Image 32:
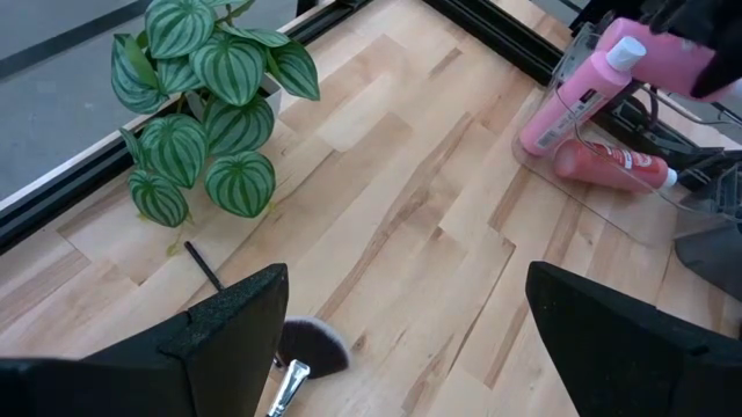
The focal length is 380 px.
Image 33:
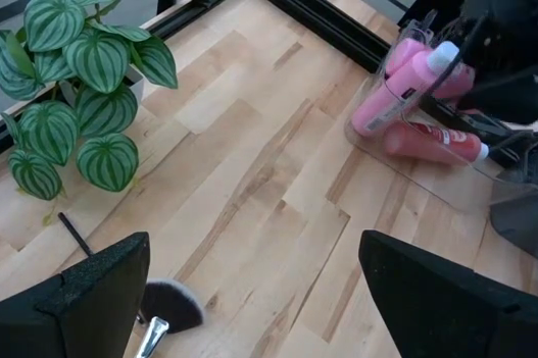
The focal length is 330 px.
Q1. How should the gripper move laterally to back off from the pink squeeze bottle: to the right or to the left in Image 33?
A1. Left.

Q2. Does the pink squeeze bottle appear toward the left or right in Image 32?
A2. Right.

